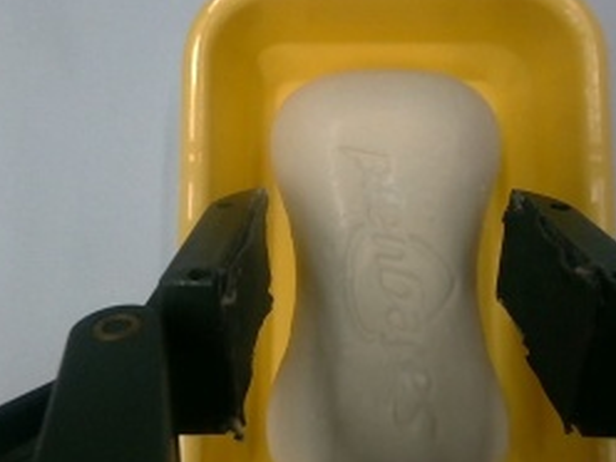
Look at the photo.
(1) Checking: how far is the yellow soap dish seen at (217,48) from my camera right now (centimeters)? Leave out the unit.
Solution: 12.2
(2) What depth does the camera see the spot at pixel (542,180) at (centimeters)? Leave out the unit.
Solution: 12.5
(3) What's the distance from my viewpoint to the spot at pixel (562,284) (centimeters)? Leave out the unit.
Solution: 7.6
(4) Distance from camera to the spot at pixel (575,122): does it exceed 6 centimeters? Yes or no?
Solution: Yes
